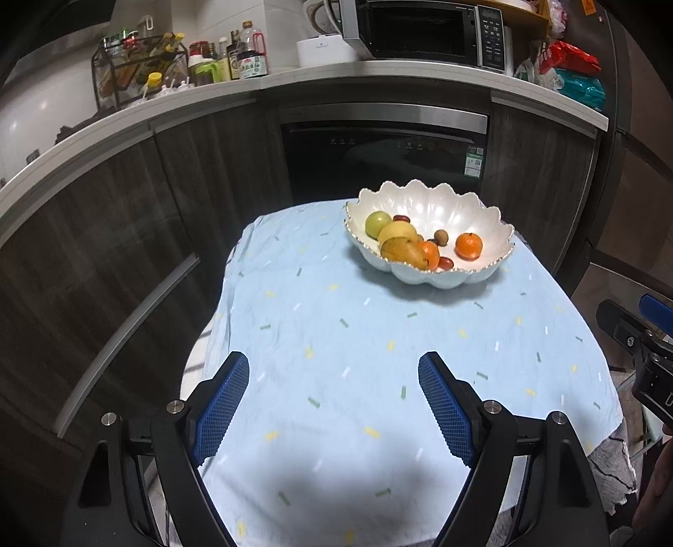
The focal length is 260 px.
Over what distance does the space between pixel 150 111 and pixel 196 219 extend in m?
0.292

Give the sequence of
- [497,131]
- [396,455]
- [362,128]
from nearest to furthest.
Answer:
[396,455] → [497,131] → [362,128]

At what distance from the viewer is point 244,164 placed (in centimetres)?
64.9

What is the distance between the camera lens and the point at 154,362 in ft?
1.649

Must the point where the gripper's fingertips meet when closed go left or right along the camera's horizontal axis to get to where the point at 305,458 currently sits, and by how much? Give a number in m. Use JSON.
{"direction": "left", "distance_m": 0.026}

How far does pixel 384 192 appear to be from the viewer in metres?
0.477

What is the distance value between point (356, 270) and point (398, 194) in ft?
0.659

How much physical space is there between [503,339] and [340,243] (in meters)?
0.310

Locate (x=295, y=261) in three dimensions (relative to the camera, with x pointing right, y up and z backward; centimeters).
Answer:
(-6.2, 4.2, -42.5)

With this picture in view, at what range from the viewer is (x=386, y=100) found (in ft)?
1.702

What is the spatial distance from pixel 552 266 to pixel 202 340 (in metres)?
0.925

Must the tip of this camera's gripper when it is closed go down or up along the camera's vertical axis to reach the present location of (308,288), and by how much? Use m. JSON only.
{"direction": "up", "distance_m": 0.033}

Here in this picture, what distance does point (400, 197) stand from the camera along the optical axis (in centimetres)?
48.2

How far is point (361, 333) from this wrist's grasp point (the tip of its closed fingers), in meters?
0.188

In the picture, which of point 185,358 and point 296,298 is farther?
point 185,358

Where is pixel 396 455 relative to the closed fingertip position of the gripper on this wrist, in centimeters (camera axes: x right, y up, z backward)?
(6.0, -12.4, -7.1)

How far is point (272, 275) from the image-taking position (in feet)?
1.323

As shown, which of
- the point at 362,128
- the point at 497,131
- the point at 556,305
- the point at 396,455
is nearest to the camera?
the point at 396,455

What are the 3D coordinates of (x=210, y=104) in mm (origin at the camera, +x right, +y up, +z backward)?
(-300, 444, -464)

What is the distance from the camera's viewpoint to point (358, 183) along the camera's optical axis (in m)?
0.723

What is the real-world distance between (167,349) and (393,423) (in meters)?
0.569

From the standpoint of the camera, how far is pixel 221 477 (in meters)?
0.187

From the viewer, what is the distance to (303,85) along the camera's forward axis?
556 mm

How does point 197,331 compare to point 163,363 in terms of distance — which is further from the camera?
point 197,331

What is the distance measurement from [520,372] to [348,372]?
0.212m

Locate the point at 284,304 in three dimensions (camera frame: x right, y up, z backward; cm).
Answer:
(-6.9, -2.4, -35.9)

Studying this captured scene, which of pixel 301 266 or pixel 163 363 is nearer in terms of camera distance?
pixel 301 266
